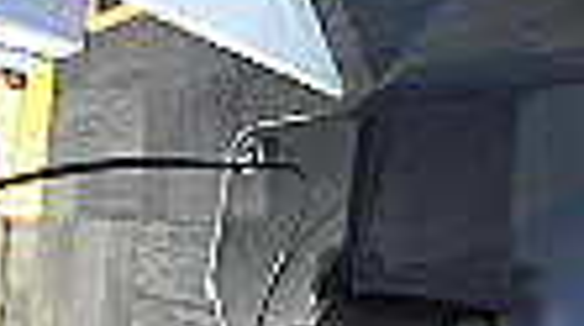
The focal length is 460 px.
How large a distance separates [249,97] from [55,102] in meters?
0.955

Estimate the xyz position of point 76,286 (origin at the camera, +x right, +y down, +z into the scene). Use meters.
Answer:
(-0.676, 0.388, 1.394)

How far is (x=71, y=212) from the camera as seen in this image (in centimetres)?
147.0

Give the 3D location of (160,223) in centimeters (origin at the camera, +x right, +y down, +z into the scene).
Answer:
(-35.0, 16.1, 120.1)

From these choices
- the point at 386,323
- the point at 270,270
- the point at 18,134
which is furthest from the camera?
the point at 18,134

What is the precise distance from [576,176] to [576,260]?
8.1 centimetres

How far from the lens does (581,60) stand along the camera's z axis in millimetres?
719

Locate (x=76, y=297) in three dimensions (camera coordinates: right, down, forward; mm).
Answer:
(-673, 419, 1387)

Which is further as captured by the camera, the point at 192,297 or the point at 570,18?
the point at 192,297

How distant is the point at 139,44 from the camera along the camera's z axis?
1.366 metres

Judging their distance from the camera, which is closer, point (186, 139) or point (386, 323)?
point (386, 323)

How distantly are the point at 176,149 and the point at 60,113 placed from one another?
67.0 centimetres

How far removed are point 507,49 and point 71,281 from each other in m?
1.355

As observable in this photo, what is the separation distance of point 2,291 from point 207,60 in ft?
4.201

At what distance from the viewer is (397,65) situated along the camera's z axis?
90.0cm

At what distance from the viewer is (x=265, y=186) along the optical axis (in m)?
0.692

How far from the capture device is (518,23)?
0.779m

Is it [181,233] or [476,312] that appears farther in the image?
[181,233]

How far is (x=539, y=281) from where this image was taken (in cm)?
45.2

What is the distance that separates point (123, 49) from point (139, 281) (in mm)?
711

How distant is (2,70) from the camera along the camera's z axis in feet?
5.845

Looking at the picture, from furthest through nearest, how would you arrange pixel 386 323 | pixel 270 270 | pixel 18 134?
pixel 18 134, pixel 270 270, pixel 386 323

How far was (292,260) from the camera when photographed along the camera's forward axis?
63.0 centimetres
